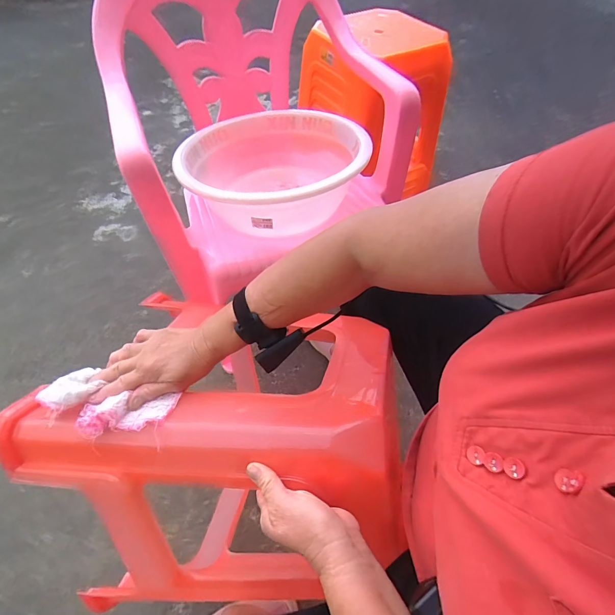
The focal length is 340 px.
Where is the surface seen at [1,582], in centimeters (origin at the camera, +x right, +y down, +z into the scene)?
(-61.9, 55.7, 69.3)

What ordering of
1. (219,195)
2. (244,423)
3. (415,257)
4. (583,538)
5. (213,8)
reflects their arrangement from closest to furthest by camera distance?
(583,538) < (415,257) < (244,423) < (219,195) < (213,8)

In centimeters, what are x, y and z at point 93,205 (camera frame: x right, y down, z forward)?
(-85.8, -40.7, 137.1)

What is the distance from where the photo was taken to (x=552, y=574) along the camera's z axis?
6.80 inches

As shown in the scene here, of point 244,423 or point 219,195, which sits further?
point 219,195

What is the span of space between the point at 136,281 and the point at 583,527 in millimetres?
1201

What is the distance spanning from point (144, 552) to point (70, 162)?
1686 mm

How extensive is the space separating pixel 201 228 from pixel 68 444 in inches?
17.34

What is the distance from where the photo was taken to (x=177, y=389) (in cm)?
43.2

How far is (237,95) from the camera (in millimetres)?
830

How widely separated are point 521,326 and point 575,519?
11.6 centimetres

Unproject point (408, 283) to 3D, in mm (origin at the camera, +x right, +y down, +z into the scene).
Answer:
(100, -24, 341)

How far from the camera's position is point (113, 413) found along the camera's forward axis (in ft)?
1.309

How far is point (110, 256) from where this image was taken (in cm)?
121.4

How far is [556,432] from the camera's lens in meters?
0.206

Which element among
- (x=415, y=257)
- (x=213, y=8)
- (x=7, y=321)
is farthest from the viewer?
(x=7, y=321)

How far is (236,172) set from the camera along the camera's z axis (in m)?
0.816

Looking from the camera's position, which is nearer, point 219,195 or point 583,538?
point 583,538

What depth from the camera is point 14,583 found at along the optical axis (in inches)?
27.25

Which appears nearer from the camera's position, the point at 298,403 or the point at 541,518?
the point at 541,518

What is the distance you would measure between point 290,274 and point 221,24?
2.252ft

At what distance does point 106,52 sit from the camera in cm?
62.9

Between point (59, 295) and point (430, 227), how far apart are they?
123.1 centimetres
